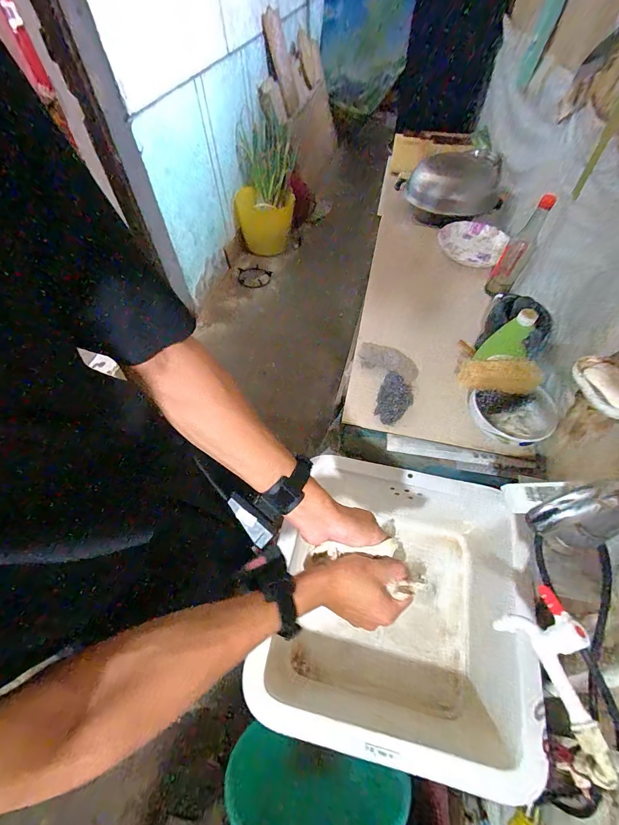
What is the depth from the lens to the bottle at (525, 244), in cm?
84.4
